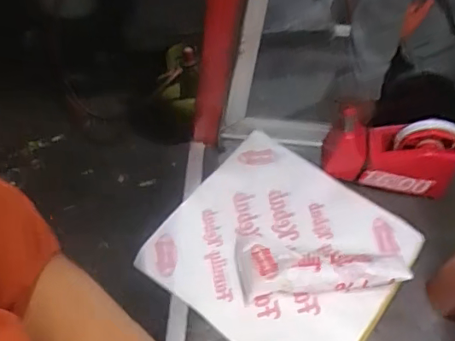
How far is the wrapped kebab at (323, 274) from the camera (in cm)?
58.1
